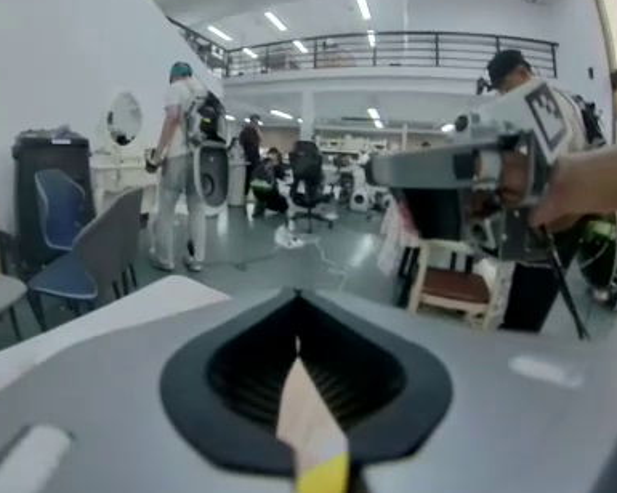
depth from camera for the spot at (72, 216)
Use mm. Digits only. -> 1137
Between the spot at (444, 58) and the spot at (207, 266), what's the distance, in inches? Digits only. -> 208
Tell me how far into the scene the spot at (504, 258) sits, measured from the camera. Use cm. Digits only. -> 18
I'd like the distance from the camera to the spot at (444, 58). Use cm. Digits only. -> 336
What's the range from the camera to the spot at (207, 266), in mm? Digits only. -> 2073
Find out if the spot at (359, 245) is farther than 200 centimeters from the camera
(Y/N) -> Y.
